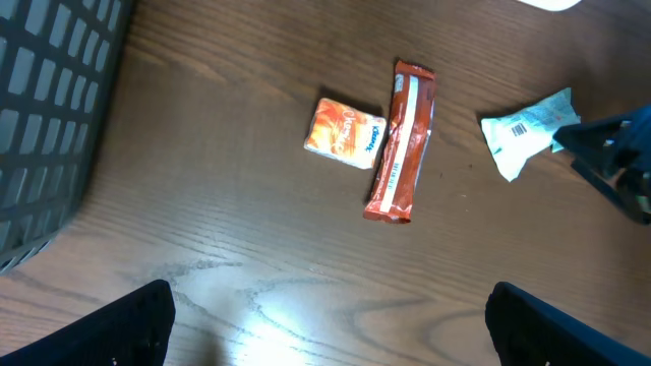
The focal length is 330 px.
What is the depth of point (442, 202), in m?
0.385
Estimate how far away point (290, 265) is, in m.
0.365
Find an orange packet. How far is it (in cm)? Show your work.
Position in the image: (390, 204)
Opposite edges: (386, 221), (420, 67)
Size in pixels = √((420 - 386)² + (221 - 67)²) = 158 px
Physical size ≈ 17.2 cm
Depth = focal length × physical size / size in pixels = 330 × 17.2 / 158 = 35.9 cm
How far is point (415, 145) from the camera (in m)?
0.343
